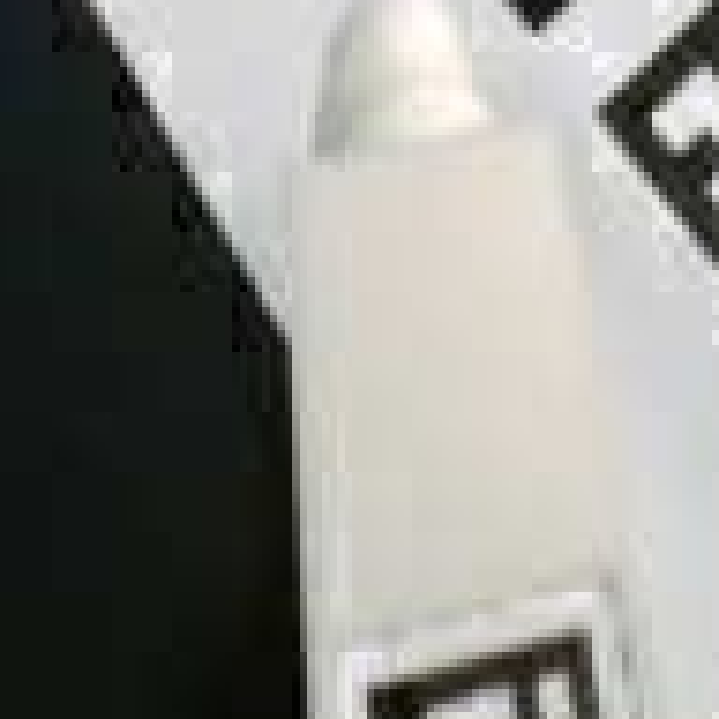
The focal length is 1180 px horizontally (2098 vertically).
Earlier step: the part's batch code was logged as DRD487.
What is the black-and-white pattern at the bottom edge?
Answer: A square fiducial marker
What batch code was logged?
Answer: DRD487
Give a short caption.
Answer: A blurry close-up shows a pale square bar with a rounded end, with black-and-white markers in view.
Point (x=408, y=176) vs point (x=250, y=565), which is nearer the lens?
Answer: point (x=408, y=176)
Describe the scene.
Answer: A pale, square-sided bar with a narrower rounded tip runs up the middle of a blurry close-up, with a black-and-white marker on its lower part. Behind it, a dark area fills the left side and a light grey surface with more black-and-white markings lies to the right.
